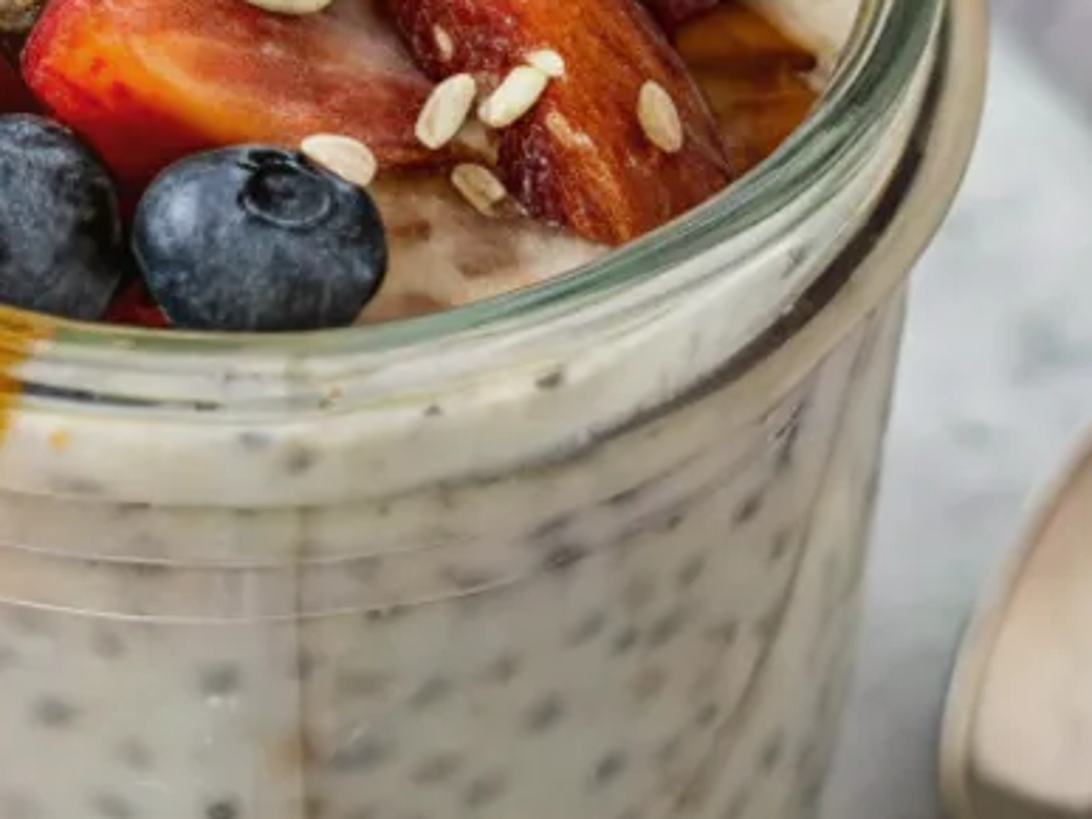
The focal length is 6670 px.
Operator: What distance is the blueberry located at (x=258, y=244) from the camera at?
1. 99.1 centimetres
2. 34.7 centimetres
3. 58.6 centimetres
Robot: 2
